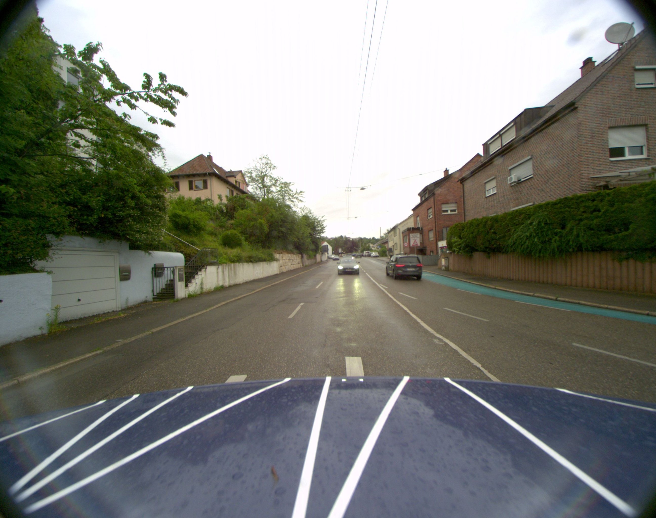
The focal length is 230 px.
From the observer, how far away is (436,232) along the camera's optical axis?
27.9 meters

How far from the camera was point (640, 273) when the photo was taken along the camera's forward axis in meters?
8.44

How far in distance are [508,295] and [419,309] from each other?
17.7ft

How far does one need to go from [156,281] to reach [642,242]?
1896 centimetres

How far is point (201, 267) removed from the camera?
11.8m

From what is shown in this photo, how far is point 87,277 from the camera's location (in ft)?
24.4

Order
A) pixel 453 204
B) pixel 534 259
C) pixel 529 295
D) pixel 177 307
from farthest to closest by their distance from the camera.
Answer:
pixel 453 204
pixel 534 259
pixel 529 295
pixel 177 307

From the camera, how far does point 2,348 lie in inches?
189

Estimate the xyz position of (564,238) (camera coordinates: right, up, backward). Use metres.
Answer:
(10.25, 0.99, -10.06)

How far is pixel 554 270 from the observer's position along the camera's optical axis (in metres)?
10.9

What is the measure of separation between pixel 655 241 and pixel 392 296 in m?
8.99

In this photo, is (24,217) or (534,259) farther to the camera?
(534,259)

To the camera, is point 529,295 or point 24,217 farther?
point 529,295

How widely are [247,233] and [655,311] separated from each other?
22.3 metres

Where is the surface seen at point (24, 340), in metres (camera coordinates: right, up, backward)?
(-6.79, -1.76, -5.13)

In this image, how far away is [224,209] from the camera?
75.4 ft

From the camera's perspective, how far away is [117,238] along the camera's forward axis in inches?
338

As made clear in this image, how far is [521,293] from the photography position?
32.5 ft

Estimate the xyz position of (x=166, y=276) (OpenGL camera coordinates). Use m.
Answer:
(-7.60, -0.71, -10.74)

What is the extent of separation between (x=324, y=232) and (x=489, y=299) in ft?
140

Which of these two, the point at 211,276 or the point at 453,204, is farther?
the point at 453,204

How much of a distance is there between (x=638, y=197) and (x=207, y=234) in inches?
793

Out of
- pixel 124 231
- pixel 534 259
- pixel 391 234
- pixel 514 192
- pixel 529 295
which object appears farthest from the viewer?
pixel 391 234
